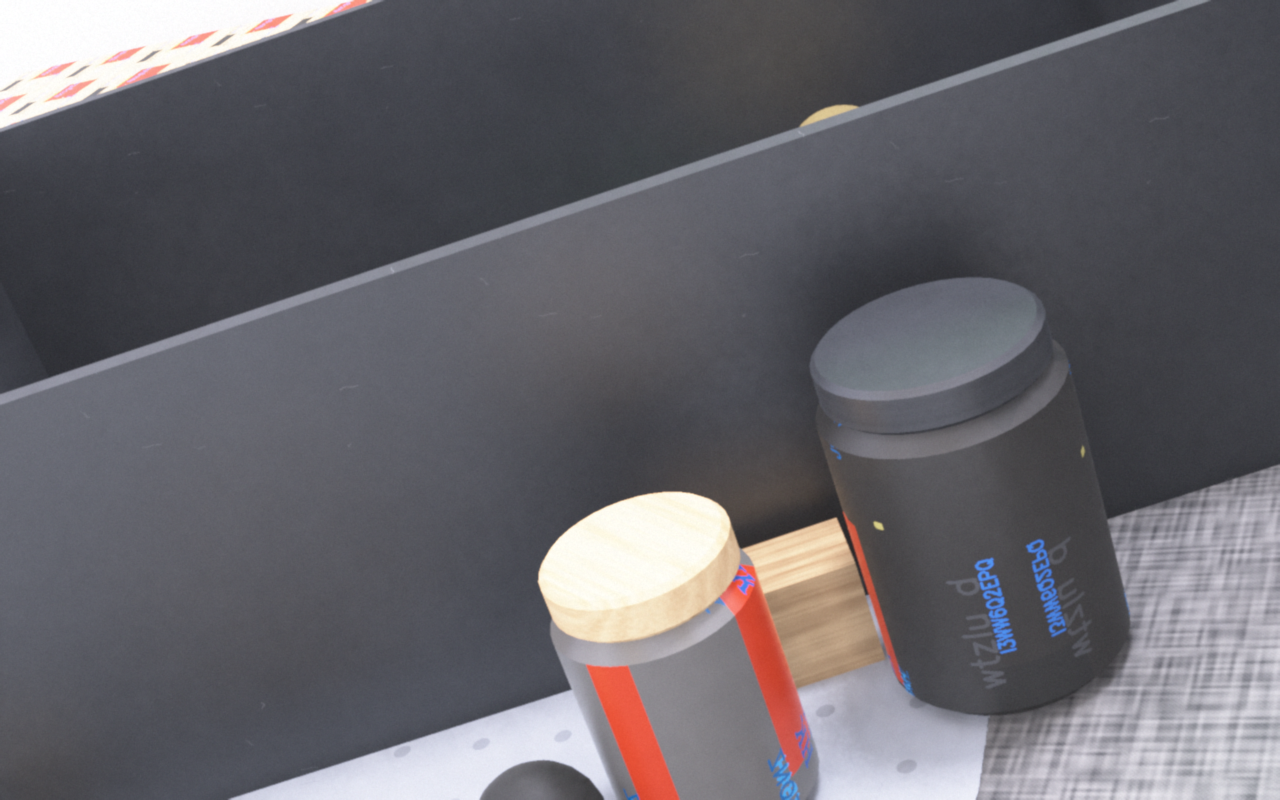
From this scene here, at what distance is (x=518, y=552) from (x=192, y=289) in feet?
1.398

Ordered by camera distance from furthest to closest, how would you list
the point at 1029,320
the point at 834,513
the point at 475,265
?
1. the point at 834,513
2. the point at 475,265
3. the point at 1029,320

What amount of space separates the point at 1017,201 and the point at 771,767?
0.199 m

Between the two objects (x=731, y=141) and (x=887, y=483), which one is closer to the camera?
(x=887, y=483)

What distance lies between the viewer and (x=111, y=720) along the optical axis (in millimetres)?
681

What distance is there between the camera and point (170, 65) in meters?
6.116

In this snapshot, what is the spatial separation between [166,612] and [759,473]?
208 millimetres

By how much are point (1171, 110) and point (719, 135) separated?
421mm

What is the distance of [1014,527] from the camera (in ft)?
1.861

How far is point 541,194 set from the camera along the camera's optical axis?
1.023 metres

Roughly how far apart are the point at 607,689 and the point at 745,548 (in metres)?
0.116

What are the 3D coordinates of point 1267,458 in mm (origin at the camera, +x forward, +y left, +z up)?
(676, -218, -20)

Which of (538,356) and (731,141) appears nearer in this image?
(538,356)

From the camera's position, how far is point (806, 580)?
0.633m

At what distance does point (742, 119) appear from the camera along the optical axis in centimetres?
101.5

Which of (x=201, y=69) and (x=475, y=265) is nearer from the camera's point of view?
(x=475, y=265)

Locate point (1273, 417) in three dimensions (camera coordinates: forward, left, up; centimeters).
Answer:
(67.0, -21.8, -0.6)

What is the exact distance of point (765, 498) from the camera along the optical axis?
666 millimetres

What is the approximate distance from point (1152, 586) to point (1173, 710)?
6.6cm

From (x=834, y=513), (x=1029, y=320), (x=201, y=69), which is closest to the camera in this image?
(x=1029, y=320)

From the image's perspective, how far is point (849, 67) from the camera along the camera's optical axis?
100.8 centimetres

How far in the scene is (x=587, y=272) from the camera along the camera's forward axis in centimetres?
62.5

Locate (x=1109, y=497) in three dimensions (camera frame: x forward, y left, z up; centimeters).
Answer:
(67.8, -16.4, -3.4)
